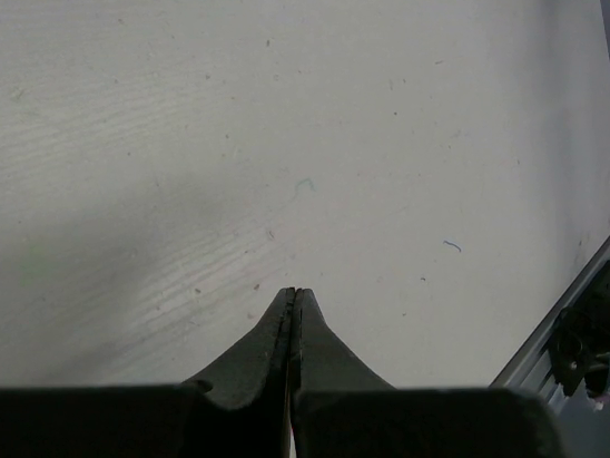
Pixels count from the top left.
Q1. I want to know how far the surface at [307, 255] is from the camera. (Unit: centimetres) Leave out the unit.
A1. 25.4

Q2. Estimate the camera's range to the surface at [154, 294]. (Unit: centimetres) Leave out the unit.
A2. 20.1

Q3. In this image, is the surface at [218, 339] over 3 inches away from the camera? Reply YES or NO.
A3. YES

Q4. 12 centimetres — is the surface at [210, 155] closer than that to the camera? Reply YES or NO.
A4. NO

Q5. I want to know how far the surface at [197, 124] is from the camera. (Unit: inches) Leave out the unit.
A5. 8.4

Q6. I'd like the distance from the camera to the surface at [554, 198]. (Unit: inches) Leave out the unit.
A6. 17.9

